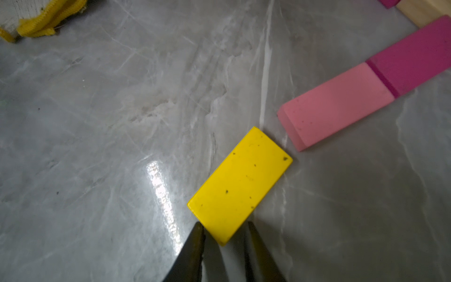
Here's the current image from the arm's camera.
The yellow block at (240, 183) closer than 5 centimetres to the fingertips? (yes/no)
yes
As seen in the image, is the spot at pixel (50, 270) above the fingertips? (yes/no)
no
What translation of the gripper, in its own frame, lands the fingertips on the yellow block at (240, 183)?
0.9 centimetres to the right, 2.3 centimetres up, 1.3 centimetres forward
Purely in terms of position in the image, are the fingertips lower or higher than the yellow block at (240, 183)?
lower
